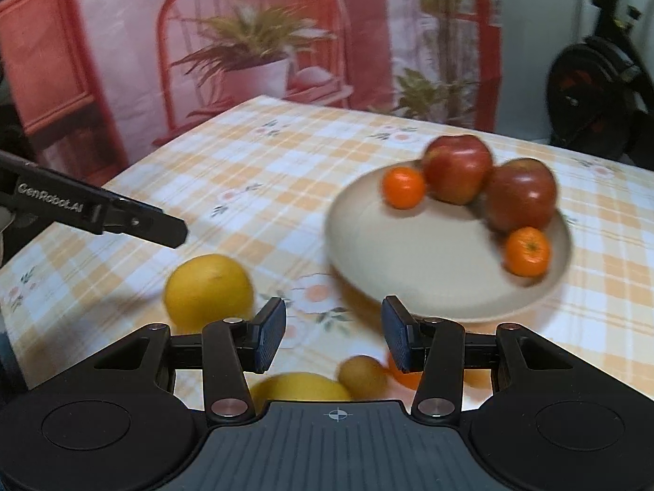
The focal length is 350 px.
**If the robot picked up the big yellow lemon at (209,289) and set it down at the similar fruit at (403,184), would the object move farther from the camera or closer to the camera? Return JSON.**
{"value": "farther"}

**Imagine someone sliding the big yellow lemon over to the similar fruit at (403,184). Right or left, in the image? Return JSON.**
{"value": "right"}

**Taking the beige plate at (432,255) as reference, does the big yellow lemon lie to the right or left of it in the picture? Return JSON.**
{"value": "left"}

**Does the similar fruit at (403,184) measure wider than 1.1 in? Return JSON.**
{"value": true}

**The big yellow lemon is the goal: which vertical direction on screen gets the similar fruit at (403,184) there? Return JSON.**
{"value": "down"}

